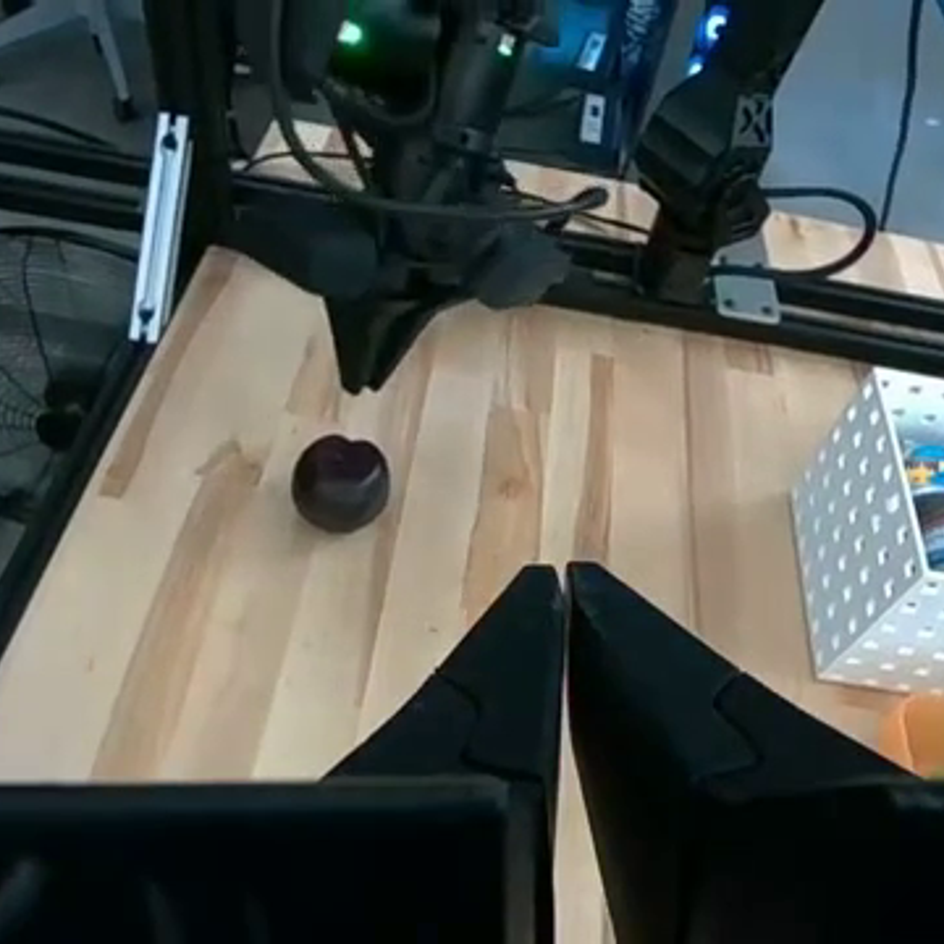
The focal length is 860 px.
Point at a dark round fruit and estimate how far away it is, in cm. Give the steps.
Position in the image: (339, 475)
Edge pixels: (292, 483), (389, 483)
Size in pixels = 389 - 292 = 97 px
Physical size ≈ 5.5 cm
Depth = focal length * physical size / size in pixels = 860 * 5.5 / 97 = 48.8 cm
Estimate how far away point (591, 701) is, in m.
0.090
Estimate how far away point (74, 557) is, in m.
0.479
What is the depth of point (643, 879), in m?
0.076
